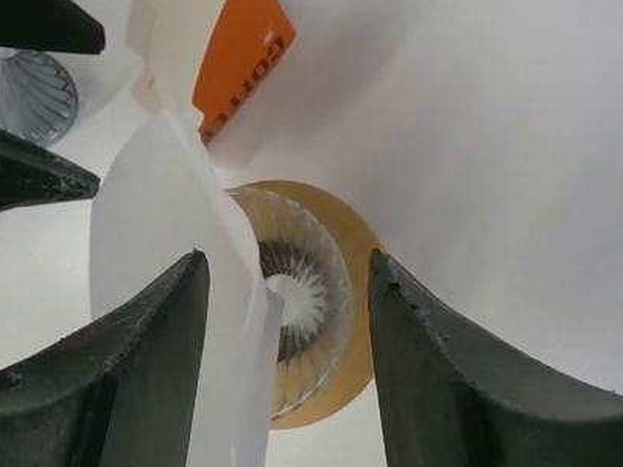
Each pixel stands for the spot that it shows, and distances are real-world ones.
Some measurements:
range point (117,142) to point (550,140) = 0.330 metres
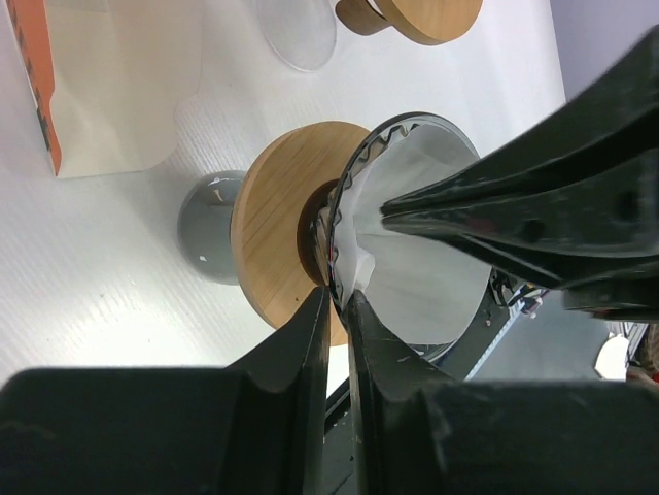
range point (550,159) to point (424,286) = 0.091 metres
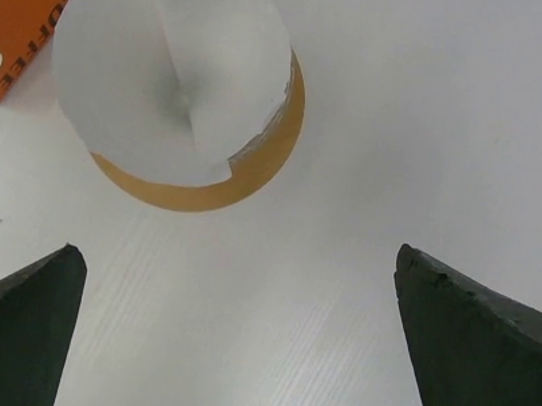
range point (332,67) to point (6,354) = 0.371 metres
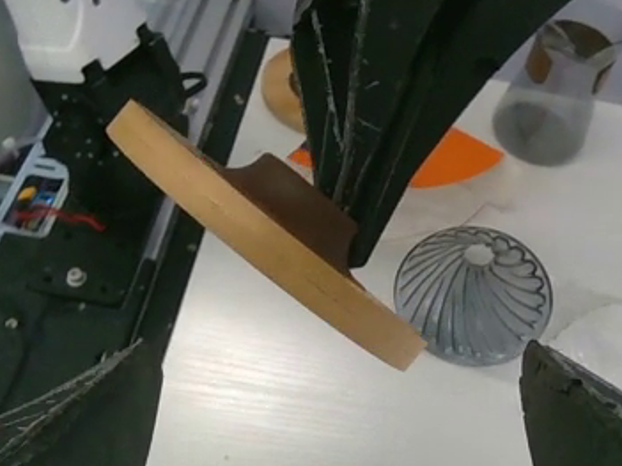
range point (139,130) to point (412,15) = 0.076 metres
